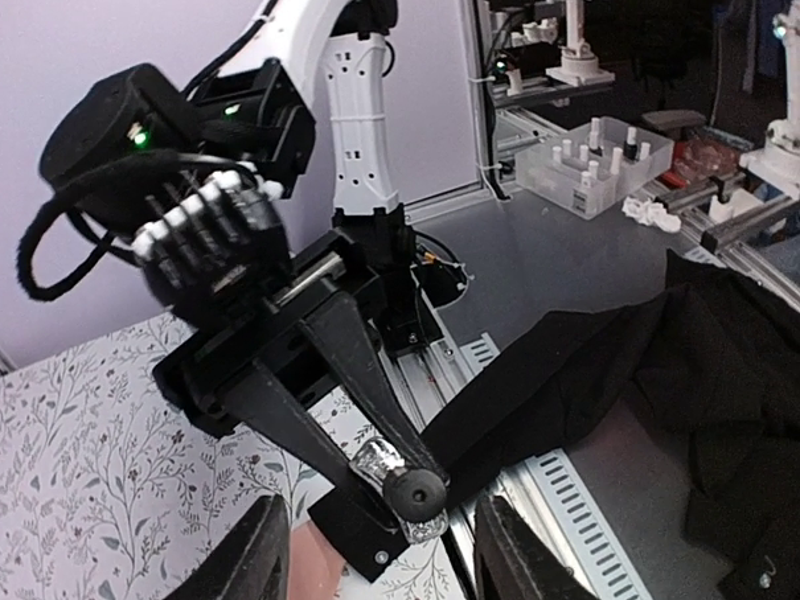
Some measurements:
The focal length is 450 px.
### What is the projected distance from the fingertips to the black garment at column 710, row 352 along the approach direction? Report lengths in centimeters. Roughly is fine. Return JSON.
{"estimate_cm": 20}

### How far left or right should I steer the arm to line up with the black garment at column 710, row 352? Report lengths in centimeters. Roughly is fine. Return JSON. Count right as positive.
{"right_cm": 28}

